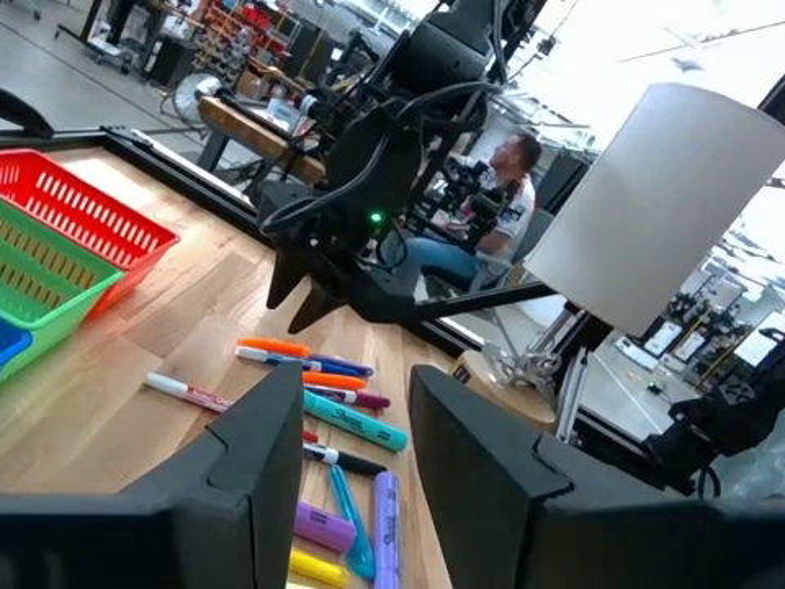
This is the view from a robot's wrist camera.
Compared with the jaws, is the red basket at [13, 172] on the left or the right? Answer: Left, no doubt.
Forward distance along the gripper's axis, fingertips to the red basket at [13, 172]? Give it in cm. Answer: It's 35.6 centimetres.
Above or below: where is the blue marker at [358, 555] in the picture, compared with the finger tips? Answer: The blue marker at [358, 555] appears below the finger tips in the picture.
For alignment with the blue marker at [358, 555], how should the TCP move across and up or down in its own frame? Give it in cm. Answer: Shift 1.5 centimetres to the right and 20.6 centimetres down.
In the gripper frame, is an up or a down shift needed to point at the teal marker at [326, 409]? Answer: Move the gripper down.
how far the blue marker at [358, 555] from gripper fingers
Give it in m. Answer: 0.260 metres.
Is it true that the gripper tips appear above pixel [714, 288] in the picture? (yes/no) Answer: No.
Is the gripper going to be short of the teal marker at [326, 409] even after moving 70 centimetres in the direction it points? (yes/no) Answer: No
